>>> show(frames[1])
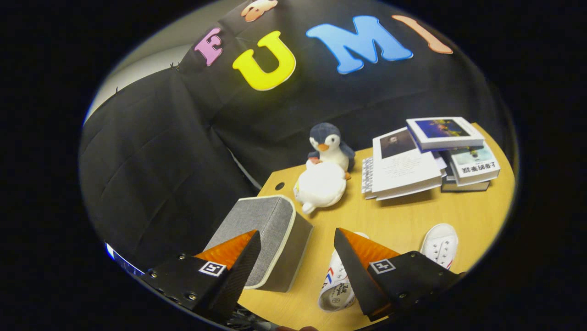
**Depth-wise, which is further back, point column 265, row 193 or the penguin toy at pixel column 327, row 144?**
Point column 265, row 193 is farther.

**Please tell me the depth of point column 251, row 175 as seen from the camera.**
Somewhere near 1217 mm.

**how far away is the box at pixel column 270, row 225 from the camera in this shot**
I'd say 288 mm.

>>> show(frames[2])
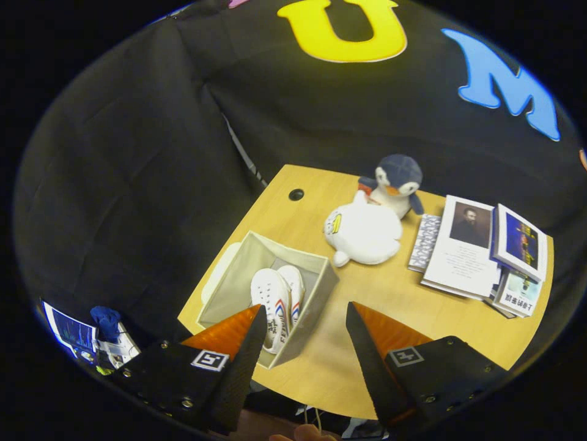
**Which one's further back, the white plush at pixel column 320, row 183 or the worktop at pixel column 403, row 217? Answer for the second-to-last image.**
The white plush, it's more distant.

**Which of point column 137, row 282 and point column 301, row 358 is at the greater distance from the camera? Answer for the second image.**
Point column 137, row 282 is deeper.

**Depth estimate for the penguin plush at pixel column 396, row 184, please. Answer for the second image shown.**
Somewhere near 386 mm.

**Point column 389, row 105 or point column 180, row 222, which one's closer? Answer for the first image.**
Point column 389, row 105 is the nearer one.

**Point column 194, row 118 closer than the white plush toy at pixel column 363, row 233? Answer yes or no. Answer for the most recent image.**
No

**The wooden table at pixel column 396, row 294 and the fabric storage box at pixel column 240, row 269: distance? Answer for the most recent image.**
Approximately 378 mm.

